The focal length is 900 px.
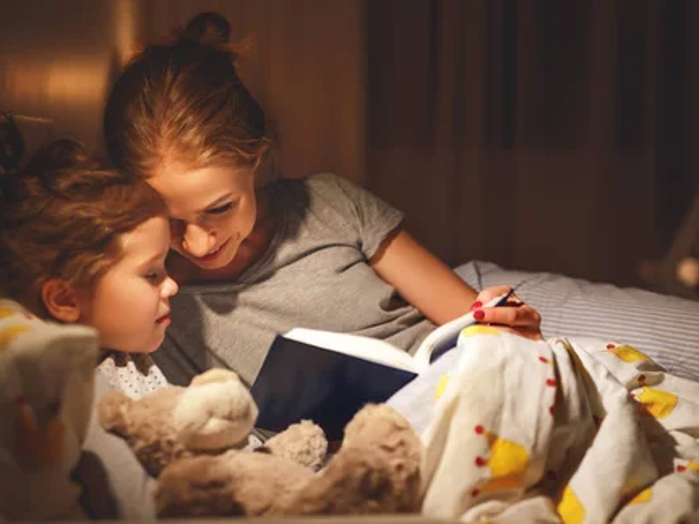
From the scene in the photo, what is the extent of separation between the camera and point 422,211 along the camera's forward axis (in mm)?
1644

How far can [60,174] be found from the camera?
876 mm

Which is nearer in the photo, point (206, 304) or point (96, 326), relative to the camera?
point (96, 326)

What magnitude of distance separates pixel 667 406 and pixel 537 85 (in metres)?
0.78

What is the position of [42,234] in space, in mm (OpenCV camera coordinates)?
(-291, -26, 840)

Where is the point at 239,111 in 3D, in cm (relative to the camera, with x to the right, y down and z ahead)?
(-13, -18, 105)

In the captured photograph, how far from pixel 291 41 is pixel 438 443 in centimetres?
67

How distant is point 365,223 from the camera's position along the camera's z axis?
1.26 m

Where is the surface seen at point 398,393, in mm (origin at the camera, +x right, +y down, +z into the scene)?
(53, 145, 990)

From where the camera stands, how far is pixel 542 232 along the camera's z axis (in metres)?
1.71

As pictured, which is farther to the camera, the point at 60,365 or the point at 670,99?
the point at 670,99

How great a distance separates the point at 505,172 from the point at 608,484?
2.91 ft

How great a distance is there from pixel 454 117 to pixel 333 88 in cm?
29

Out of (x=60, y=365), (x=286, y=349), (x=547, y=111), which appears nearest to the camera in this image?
(x=60, y=365)

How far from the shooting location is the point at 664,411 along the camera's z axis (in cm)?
105

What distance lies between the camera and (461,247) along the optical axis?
1683mm

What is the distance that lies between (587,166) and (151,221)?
105 cm

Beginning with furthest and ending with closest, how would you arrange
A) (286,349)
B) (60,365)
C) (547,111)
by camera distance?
(547,111), (286,349), (60,365)

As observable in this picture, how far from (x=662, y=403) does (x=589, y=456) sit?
0.20 metres

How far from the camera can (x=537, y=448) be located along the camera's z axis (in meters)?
0.87

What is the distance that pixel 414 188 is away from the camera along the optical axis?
162 centimetres

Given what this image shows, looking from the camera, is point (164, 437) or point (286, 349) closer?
point (164, 437)

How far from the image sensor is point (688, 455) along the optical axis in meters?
0.99
